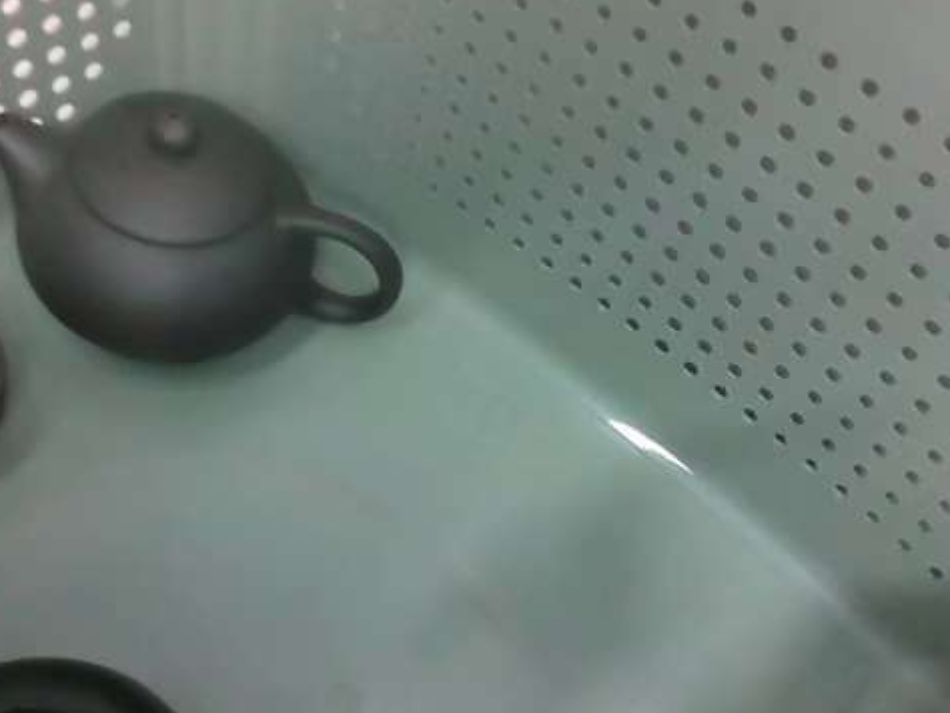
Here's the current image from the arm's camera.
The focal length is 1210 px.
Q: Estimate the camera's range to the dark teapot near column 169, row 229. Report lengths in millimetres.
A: 317 millimetres
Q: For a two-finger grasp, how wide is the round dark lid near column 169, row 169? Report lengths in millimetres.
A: 54 millimetres
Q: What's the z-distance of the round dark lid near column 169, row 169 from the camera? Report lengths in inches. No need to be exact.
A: 13 inches
